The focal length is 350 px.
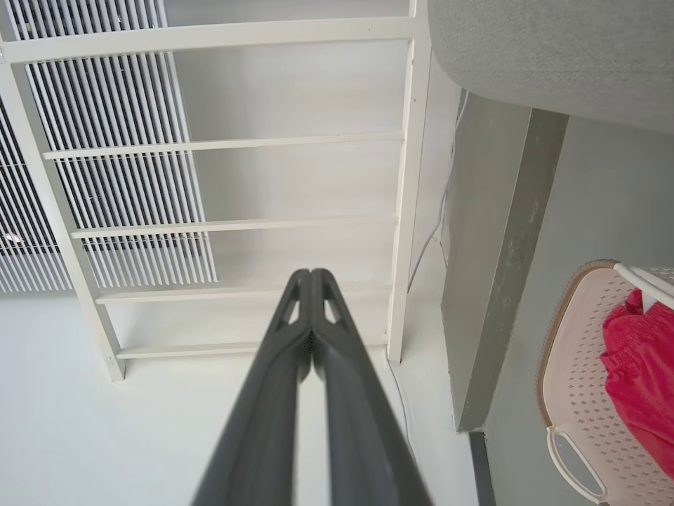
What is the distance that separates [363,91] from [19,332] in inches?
50.96

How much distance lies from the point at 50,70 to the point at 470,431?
4.606 feet

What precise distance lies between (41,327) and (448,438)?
1297 millimetres

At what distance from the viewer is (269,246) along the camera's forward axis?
1.11 meters

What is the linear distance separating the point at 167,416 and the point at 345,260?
718 millimetres

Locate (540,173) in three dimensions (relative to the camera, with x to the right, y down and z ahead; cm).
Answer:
(38.9, -15.3, 69.3)

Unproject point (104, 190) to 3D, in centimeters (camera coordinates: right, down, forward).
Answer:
(-56.3, -15.3, 77.8)

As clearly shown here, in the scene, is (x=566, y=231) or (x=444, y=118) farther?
(x=444, y=118)

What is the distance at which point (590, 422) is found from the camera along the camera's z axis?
1.712 ft

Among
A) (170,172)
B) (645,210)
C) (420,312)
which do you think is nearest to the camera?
(645,210)

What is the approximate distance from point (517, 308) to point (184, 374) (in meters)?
0.92

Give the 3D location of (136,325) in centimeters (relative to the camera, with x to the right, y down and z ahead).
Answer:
(-62.0, 22.7, 101.0)

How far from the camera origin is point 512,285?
0.81 metres

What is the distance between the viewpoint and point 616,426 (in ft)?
1.69

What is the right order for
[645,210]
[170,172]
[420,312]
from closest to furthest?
[645,210]
[170,172]
[420,312]

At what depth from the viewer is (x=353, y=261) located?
3.792 ft

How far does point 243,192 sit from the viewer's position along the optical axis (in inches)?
40.23

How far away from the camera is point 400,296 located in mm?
961

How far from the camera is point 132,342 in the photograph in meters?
0.99

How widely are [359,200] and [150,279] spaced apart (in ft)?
2.16

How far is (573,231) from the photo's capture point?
2.162 ft

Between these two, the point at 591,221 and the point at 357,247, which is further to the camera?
the point at 357,247

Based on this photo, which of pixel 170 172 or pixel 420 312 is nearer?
pixel 170 172
